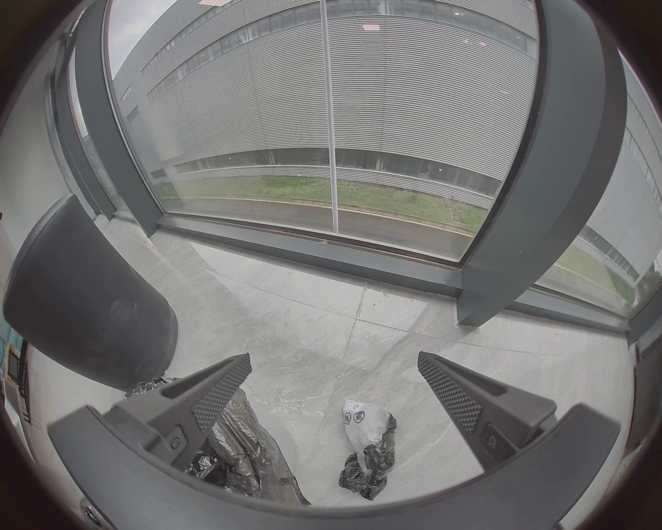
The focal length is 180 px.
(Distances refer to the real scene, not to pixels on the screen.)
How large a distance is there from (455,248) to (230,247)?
727 millimetres

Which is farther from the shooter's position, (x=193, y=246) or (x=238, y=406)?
(x=193, y=246)

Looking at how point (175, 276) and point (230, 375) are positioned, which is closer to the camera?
point (230, 375)

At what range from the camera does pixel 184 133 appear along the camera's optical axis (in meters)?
0.397

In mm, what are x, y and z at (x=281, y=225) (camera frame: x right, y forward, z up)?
(-156, 576, 134)

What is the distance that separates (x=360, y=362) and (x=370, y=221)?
33.8cm

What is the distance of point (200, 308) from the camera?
1.494 ft

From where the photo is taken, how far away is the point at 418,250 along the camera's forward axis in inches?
18.07

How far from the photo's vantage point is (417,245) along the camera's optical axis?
449 mm

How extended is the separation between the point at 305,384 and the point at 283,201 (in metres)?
0.476

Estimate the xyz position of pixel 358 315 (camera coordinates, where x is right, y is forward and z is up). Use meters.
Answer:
(0.072, 0.428, -0.121)

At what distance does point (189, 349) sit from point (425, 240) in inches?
26.96

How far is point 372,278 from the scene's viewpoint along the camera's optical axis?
1.596 ft

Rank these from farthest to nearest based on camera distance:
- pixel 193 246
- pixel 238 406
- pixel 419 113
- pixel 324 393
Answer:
pixel 193 246 > pixel 324 393 > pixel 419 113 > pixel 238 406

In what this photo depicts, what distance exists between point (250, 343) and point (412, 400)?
38.5cm

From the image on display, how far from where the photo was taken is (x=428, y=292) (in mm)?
452

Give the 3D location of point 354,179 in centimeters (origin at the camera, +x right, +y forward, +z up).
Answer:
(5.8, 38.1, 19.6)

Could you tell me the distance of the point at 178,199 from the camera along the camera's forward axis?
662 mm

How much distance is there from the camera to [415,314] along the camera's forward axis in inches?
16.37

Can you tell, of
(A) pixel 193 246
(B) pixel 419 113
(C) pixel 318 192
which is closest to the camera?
(B) pixel 419 113

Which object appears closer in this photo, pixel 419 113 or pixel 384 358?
pixel 419 113

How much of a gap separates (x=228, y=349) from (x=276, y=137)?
52.0 cm

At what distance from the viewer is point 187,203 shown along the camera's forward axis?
66.3cm
